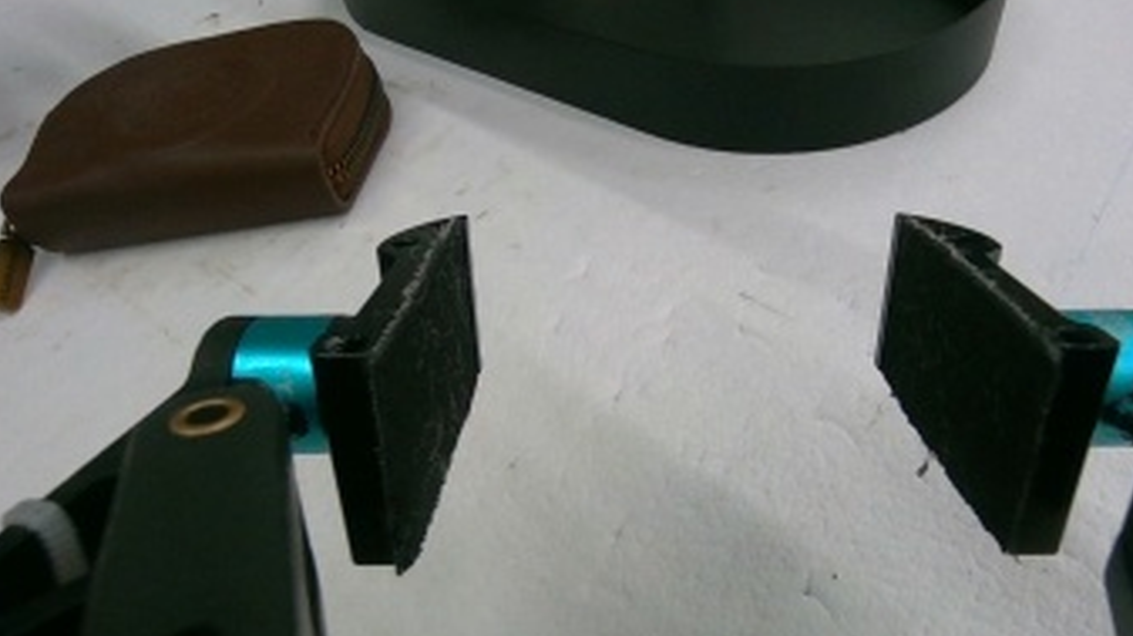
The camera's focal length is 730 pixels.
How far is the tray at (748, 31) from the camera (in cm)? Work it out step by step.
True size ~ 23.6 cm
Opposite edges: (368, 28), (996, 28)
Apparent size = 996 - 368 = 628 px
Depth = focal length * true size / apparent size = 730 * 23.6 / 628 = 27.4 cm
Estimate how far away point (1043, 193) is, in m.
0.197
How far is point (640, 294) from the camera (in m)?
0.189
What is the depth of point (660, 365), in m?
0.174
